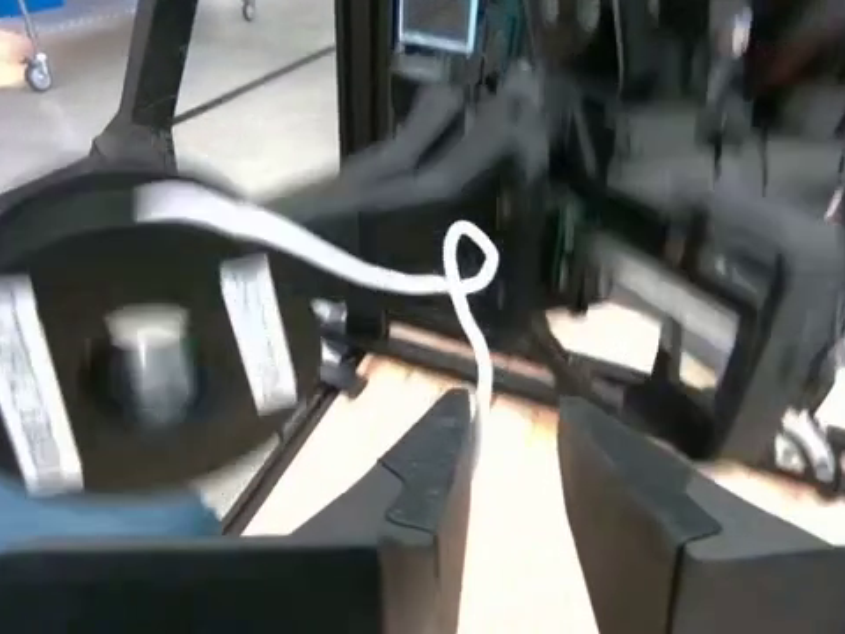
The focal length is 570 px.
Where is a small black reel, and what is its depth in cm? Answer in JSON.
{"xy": [146, 293], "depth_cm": 10.5}
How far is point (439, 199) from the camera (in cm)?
13.4
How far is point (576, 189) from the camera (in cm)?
14.0
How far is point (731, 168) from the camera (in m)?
0.164
